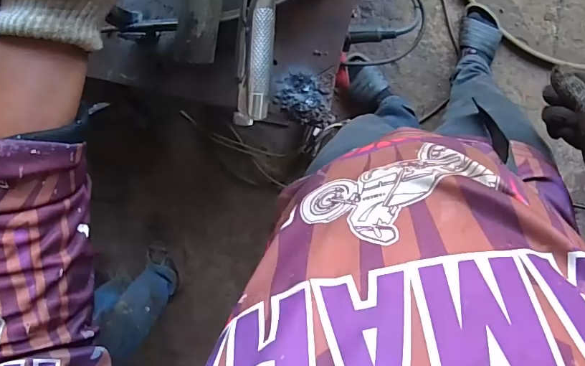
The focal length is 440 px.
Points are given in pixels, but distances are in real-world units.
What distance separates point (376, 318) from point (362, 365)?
28 millimetres

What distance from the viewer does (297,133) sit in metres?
1.309

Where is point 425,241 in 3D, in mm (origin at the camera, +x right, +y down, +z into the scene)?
(71, 31, 229)

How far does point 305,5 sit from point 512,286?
262mm

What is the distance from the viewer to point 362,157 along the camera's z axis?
1.035 feet

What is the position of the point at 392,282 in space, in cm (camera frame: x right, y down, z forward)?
(5.2, 5.1, 22.1)

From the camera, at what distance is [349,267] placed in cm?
23.3

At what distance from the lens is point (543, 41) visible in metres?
1.042

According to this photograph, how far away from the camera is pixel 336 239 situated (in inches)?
9.82

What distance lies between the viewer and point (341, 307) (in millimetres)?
218

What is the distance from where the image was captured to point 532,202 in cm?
26.8

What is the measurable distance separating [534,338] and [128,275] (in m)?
1.480

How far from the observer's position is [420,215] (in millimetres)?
242

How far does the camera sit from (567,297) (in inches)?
7.25

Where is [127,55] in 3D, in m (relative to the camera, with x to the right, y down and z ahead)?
(-0.157, -0.126, 0.390)
